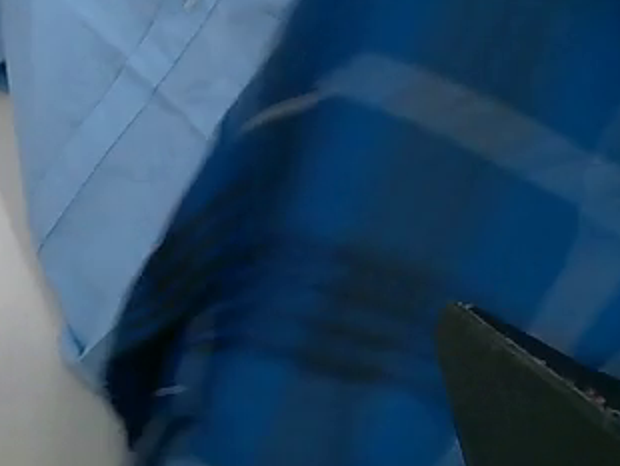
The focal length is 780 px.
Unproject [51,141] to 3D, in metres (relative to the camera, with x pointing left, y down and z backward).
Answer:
(0.190, -0.067, -0.553)

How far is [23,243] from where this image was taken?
58.1 cm

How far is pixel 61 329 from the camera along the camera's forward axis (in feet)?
1.811

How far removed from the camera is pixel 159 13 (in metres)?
0.517

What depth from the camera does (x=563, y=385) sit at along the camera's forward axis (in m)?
0.103

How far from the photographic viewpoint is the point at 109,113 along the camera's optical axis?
54.0 cm

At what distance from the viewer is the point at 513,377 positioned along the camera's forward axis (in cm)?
11.7

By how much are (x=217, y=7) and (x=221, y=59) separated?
0.033 m

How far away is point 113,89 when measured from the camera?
536 mm

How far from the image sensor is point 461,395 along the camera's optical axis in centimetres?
14.0

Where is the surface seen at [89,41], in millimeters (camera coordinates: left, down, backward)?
(156, -135, -533)

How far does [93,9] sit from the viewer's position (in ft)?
1.733

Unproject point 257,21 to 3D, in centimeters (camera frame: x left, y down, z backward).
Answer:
(3.4, -13.3, -48.6)

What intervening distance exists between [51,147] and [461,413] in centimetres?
47.6

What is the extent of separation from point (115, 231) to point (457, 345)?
42.9 cm

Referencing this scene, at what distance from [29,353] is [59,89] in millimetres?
189
